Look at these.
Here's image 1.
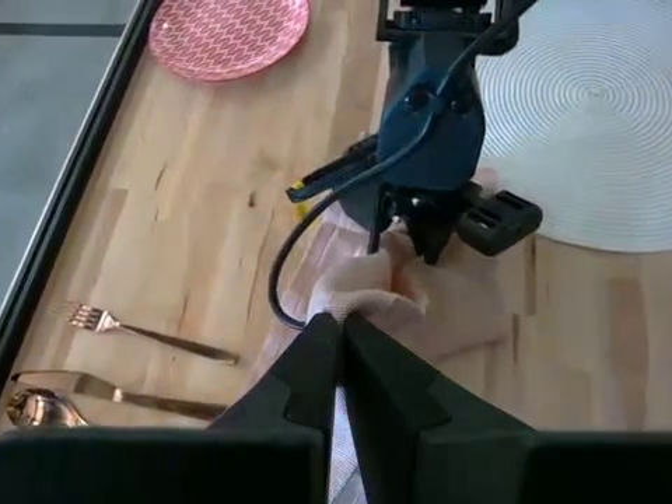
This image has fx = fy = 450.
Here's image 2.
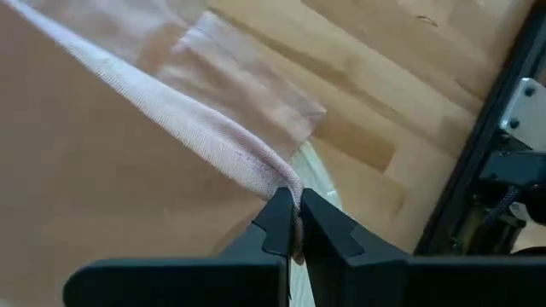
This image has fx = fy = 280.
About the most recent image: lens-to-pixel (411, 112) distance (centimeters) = 23.8
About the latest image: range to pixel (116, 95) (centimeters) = 19.1
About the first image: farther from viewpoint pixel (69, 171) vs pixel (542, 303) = pixel (69, 171)
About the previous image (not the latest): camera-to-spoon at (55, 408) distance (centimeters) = 40.1
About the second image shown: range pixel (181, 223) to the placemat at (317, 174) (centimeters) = 11.1
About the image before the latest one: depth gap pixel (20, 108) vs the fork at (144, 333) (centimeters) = 112.1
